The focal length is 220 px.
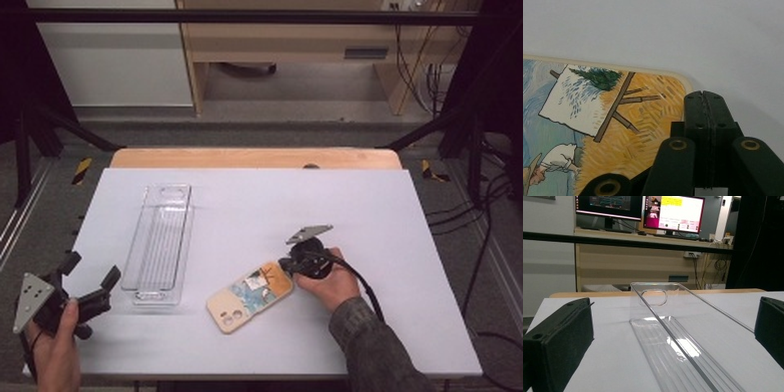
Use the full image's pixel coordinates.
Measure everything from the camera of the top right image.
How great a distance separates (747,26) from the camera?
0.451 ft

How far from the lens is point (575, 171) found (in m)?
0.111

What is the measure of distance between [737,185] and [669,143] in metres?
0.025

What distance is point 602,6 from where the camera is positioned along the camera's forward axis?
0.552 ft

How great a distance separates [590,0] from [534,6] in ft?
0.146

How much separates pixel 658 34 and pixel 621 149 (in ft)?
0.262

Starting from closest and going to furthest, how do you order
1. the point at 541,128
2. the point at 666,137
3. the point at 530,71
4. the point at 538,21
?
the point at 666,137 → the point at 541,128 → the point at 530,71 → the point at 538,21

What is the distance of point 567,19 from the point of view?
0.169 metres

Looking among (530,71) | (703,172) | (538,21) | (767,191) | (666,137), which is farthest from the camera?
(538,21)

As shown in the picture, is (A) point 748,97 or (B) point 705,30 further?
(B) point 705,30

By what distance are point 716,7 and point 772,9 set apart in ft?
0.126

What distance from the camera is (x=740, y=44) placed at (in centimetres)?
13.3

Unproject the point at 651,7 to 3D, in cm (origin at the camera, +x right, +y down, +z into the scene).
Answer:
(-0.1, -6.6, 15.9)

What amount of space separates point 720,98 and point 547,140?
9.1cm

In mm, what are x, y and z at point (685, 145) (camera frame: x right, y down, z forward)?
(10, 15, 69)

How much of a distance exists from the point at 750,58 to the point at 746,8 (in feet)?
0.136

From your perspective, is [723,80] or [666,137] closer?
[666,137]

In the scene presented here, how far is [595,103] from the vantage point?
12.5 centimetres

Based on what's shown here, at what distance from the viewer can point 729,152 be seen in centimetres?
7.2

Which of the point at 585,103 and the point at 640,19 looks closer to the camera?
the point at 585,103

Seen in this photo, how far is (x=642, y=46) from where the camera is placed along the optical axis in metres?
0.147

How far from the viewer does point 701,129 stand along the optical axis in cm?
7.4

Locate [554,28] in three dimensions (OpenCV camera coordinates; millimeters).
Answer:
(-70, -50, 168)
